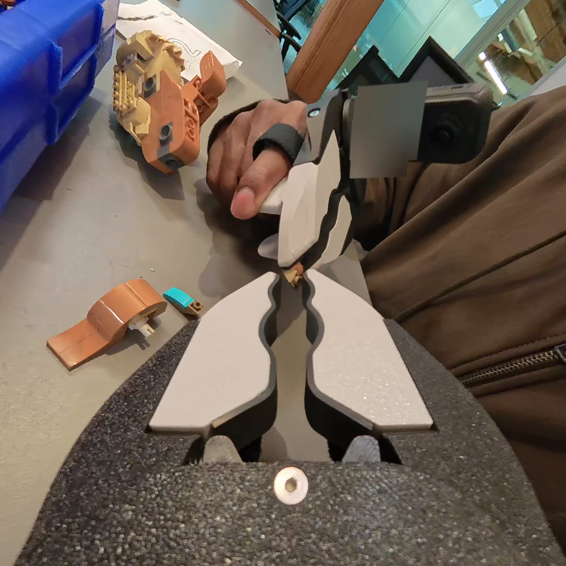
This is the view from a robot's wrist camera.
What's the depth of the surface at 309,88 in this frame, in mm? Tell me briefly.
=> Maybe 1502 mm.
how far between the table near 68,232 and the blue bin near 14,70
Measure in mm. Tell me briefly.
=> Looks like 79 mm.
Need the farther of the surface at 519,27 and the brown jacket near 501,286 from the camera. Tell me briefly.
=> the surface at 519,27
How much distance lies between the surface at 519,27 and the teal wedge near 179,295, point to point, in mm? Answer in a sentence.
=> I'd say 5078 mm.
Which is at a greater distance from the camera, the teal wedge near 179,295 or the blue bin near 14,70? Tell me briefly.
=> The teal wedge.
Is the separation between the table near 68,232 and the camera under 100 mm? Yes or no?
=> no
